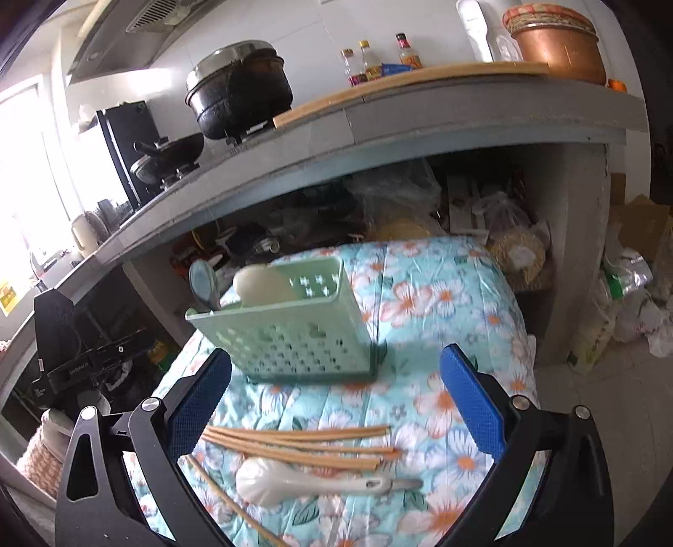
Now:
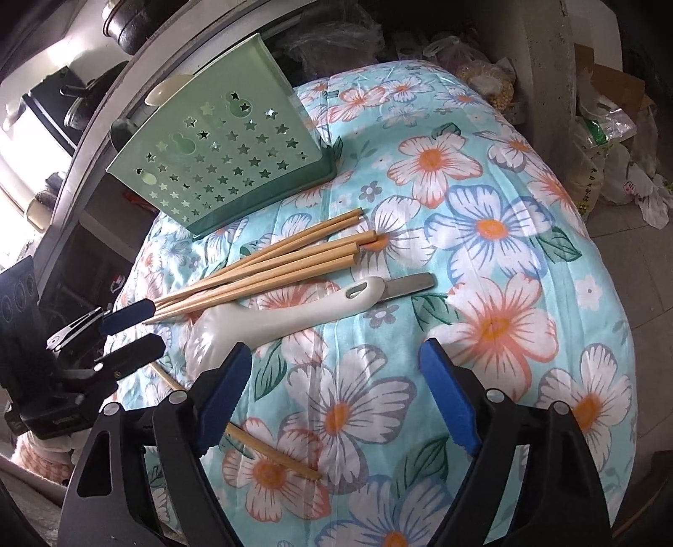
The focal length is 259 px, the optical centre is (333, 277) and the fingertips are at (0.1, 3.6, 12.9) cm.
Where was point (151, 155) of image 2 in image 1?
[232, 330]
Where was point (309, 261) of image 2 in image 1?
[347, 459]
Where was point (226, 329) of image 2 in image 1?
[277, 478]
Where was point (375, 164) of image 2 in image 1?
[407, 388]
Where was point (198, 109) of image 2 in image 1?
[283, 322]
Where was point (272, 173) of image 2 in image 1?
[328, 369]
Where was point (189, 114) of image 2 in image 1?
[274, 322]
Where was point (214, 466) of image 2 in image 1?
out of view
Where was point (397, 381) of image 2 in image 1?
[382, 534]
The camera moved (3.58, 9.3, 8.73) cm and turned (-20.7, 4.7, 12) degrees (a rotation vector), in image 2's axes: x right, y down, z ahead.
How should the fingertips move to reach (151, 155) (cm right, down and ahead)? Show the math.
Same point in image 1: (232, 330)
Lens distortion: too large to triangulate
Estimated depth ≈ 16.5 cm
Right of the camera ≈ -15.8 cm
Down from the camera ≈ -10.6 cm
Offset = (right, down, depth) − fingertips = (-15.8, -10.6, 16.5) − (0.1, 3.6, 12.9) = (-15.9, -14.2, 3.6) cm
Between the fingers? no
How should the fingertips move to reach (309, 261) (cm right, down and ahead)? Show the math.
Same point in image 1: (347, 459)
Lens distortion: too large to triangulate
Estimated depth ≈ 16.3 cm
Right of the camera = (x − centre x) × depth ÷ focal length = (309 − 333) × 16.3 ÷ 259 = -1.5 cm
Down from the camera = (y − centre y) × depth ÷ focal length = (261 − 277) × 16.3 ÷ 259 = -1.0 cm
Offset = (right, down, depth) − fingertips = (-1.5, -1.0, 16.3) − (0.1, 3.6, 12.9) = (-1.6, -4.6, 3.4) cm
Between the fingers? no
